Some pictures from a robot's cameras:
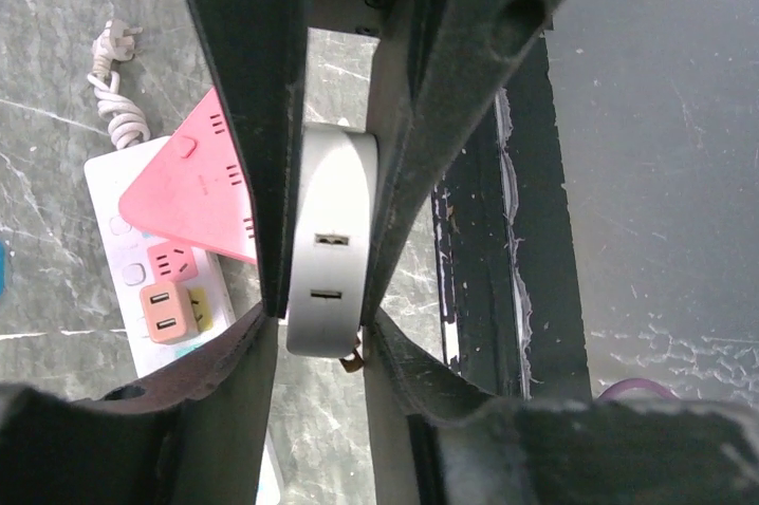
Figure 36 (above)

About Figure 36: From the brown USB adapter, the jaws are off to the right as seen in the photo.
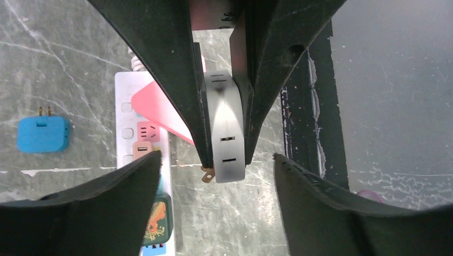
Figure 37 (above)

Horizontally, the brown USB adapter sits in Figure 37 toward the left.
